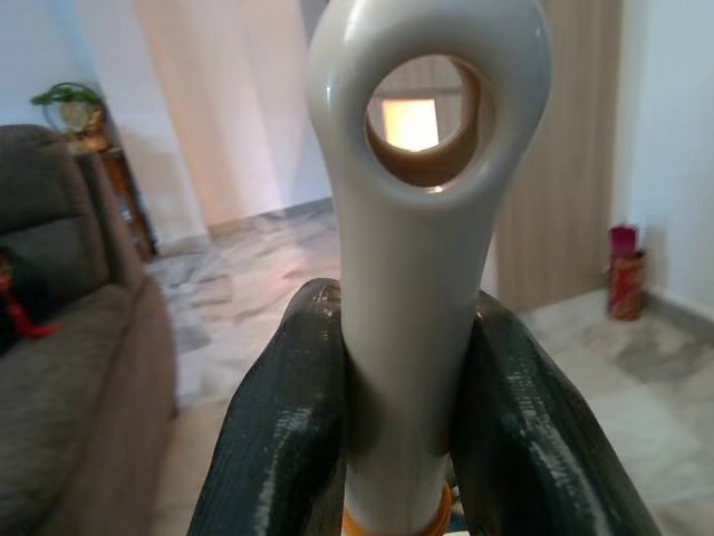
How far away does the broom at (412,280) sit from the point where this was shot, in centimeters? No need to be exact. Depth: 6 centimeters.
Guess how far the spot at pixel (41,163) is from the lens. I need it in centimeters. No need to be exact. It's roughly 95 centimeters from the lens.
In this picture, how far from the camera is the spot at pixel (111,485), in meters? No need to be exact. The camera is 0.79 meters from the spot at pixel (111,485).
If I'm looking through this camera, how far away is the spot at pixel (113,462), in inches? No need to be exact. Roughly 31 inches.
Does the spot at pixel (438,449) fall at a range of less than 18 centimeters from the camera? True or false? True
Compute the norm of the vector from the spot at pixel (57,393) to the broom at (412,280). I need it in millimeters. Around 916 millimeters, point to point.
